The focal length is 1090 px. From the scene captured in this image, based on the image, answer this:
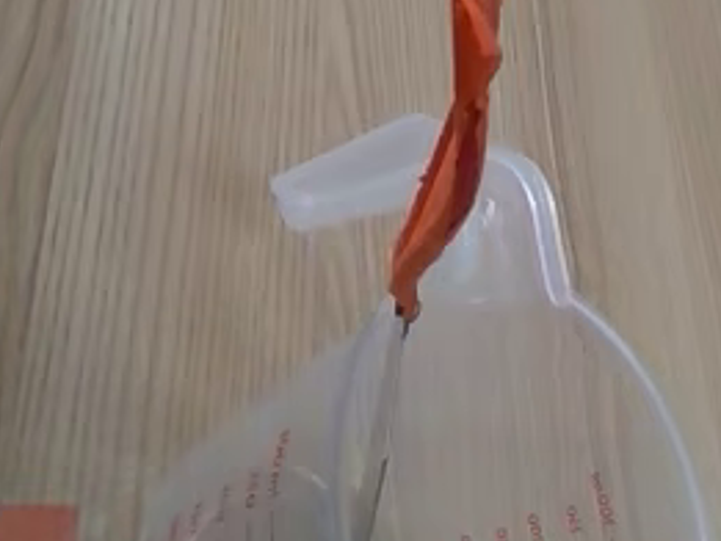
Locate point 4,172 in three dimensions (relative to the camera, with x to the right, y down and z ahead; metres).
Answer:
(-0.079, -0.023, 0.254)

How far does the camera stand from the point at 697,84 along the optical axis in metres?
0.479

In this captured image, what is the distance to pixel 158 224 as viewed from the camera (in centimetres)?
27.4

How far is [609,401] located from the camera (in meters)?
0.225

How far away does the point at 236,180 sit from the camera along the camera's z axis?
294 mm

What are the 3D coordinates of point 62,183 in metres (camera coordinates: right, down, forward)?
(-0.069, -0.021, 0.262)

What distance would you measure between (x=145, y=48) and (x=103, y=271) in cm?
6.6

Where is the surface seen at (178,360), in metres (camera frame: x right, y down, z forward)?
(-0.042, 0.020, 0.265)

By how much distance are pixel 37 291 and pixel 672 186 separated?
272 mm

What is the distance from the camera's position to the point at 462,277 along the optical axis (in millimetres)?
209

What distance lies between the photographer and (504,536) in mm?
237

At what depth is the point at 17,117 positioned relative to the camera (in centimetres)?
26.0

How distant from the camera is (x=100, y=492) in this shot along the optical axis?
242 mm

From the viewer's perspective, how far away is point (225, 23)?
1.019ft

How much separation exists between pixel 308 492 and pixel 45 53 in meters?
0.147

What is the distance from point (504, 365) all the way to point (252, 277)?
87 mm

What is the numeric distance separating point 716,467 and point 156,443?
0.709 feet

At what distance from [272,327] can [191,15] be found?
0.298ft
